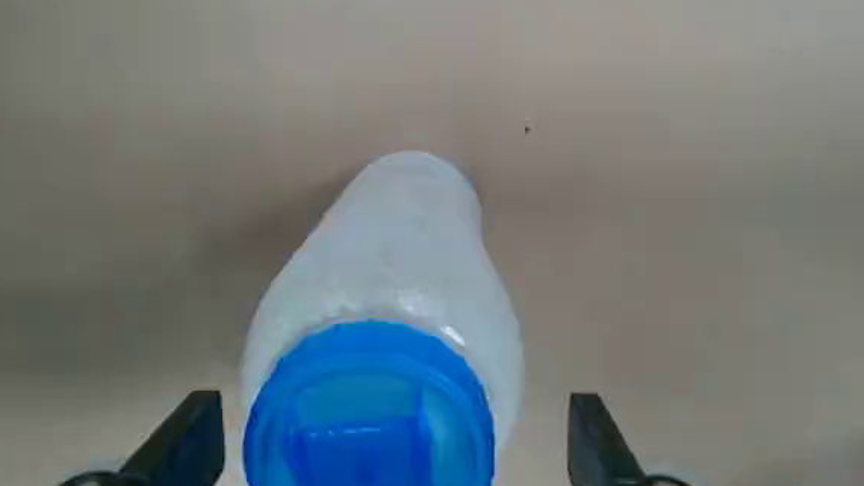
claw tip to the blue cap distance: 3.2 centimeters
